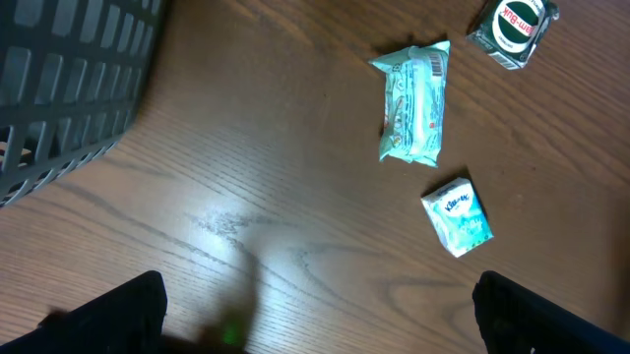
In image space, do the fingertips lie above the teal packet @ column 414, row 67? No.
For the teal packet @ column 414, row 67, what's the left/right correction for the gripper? Roughly 9.1 centimetres to the right.
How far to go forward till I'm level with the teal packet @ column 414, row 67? Approximately 24.4 centimetres.
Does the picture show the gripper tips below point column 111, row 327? No.
